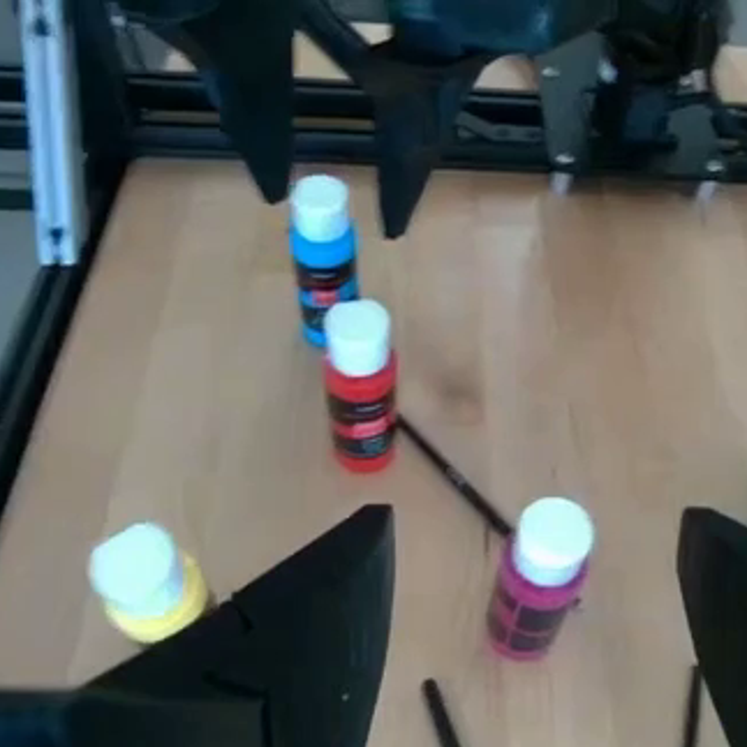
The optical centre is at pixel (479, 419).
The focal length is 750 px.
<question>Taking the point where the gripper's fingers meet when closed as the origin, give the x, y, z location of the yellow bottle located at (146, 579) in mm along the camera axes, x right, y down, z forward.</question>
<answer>(-118, 37, 136)</answer>
